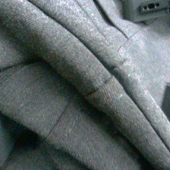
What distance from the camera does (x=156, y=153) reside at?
63 millimetres

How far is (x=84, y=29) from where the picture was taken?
0.210ft

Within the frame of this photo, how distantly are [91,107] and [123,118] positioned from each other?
0.014 metres

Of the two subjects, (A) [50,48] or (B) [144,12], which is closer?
(A) [50,48]

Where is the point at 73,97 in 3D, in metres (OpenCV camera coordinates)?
(-0.005, 0.006, 0.069)

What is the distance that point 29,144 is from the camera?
7.0 cm

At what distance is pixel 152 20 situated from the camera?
18.2 cm

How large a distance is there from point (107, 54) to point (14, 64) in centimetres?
4.0

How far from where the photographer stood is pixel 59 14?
61 millimetres

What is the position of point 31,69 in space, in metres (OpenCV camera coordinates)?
(-0.024, -0.007, 0.069)

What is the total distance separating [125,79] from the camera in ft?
0.213

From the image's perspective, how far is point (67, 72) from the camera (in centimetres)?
6.2

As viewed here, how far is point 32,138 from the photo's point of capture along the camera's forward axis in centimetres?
7.1

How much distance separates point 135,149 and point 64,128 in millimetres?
32

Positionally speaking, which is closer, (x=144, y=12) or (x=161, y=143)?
(x=161, y=143)

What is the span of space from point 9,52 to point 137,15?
141mm

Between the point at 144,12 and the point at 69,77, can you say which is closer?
the point at 69,77
